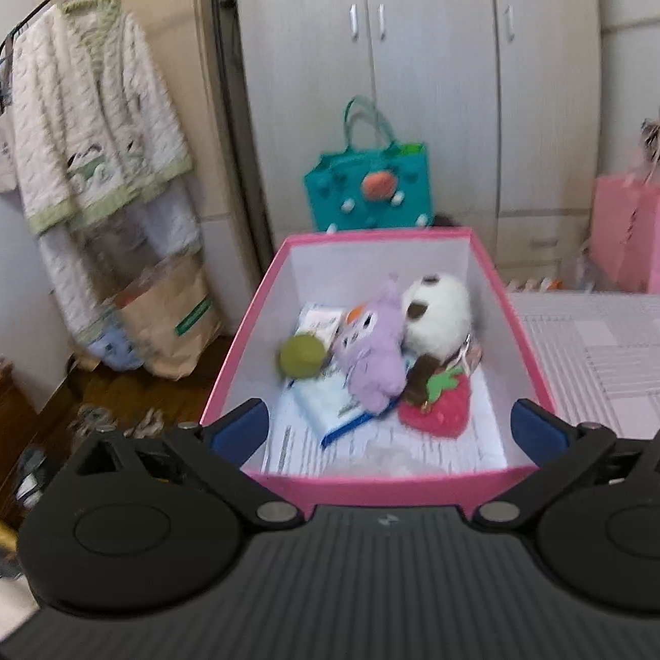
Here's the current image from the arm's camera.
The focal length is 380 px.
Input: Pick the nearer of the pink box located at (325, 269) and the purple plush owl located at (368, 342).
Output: the purple plush owl
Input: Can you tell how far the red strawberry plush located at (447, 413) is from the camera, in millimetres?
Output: about 290 millimetres
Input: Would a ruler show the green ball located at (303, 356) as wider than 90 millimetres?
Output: no
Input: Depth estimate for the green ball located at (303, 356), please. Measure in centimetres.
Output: about 33.1 centimetres
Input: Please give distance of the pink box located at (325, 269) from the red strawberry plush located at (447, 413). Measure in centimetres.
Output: about 21.0 centimetres
